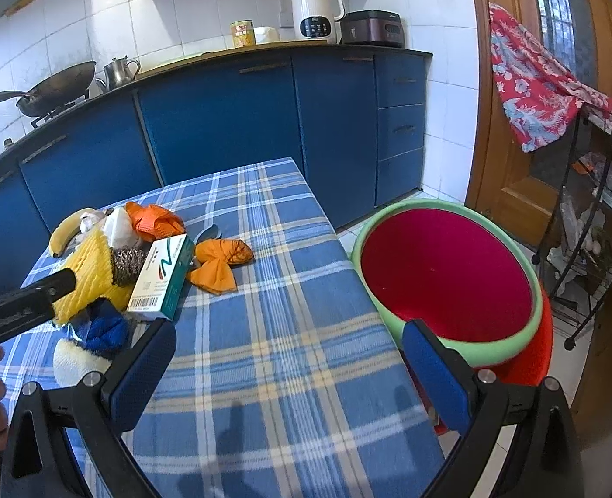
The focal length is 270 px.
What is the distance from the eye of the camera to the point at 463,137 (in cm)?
105.1

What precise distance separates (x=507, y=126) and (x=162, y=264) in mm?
1283

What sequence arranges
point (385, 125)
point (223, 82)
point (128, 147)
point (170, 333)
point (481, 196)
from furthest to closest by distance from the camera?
point (481, 196), point (385, 125), point (223, 82), point (128, 147), point (170, 333)

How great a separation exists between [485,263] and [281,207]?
1.020ft

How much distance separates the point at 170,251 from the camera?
0.243m

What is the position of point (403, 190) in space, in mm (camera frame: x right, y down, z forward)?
(519, -303, 1327)

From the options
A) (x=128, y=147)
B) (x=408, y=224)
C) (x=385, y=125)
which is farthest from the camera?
(x=385, y=125)

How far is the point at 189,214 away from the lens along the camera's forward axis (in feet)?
1.188

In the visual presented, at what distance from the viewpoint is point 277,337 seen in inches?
7.94

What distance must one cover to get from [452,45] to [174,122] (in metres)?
1.199

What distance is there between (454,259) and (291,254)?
266 millimetres

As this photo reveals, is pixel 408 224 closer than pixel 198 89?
Yes

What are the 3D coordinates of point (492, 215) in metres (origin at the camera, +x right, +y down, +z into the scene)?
(0.937, -0.158, 1.095)

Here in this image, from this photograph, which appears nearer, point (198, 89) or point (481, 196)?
point (198, 89)

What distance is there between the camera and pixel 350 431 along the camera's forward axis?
0.457 ft

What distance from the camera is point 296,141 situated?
0.831 meters

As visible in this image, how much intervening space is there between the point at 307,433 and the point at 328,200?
96.5 centimetres

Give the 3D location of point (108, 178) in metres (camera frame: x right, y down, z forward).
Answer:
(-0.519, -0.184, 0.547)

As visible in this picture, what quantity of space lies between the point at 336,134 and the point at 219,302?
2.765 ft

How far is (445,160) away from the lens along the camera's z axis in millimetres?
1202

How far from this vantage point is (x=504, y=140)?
86.5 cm

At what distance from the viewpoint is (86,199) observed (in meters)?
0.530
